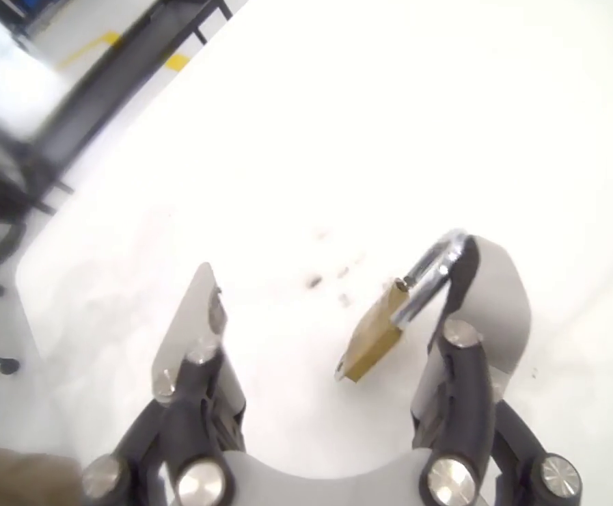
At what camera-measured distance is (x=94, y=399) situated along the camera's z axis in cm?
25.5

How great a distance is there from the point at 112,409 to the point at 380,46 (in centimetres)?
35.8

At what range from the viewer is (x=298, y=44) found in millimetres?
329

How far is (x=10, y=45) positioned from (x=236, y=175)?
3.546 meters

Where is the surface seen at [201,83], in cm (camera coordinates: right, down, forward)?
(-11.5, -18.4, 36.9)

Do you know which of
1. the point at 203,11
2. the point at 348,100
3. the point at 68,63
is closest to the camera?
the point at 348,100

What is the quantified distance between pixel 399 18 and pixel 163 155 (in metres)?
0.257

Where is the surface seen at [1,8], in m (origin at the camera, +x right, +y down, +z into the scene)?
(-2.515, -2.011, 2.704)

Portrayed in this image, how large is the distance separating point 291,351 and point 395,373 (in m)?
0.065

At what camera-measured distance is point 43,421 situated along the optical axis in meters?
1.318

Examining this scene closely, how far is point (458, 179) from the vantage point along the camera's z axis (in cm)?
19.8

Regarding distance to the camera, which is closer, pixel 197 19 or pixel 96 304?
pixel 96 304

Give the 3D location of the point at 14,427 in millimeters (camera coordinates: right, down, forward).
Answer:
(-1244, 736, 1390)

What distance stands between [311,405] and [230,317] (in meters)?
0.083

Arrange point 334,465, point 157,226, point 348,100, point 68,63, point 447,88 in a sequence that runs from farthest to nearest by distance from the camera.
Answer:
point 68,63 → point 157,226 → point 348,100 → point 447,88 → point 334,465

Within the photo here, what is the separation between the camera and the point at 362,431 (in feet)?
0.540

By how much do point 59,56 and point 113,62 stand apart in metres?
2.024

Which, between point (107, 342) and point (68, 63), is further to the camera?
point (68, 63)

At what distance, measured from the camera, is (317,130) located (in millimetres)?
267

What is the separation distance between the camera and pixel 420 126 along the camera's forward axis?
226 millimetres

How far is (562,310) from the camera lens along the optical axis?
0.146 m

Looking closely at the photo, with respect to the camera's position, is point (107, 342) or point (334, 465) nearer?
point (334, 465)

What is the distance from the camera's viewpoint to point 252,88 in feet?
1.074
